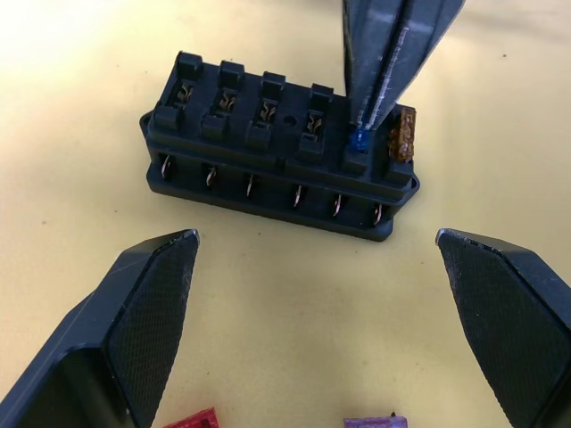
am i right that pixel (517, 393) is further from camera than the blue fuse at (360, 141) Nope.
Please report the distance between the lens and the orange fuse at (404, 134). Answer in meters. 0.114 meters.
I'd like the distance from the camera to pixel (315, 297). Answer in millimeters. 123 millimeters.
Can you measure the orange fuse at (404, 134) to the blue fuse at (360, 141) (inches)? 0.6 inches.
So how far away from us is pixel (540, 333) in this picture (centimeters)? 6.2 centimeters.
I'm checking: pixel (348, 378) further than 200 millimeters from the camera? Nope.
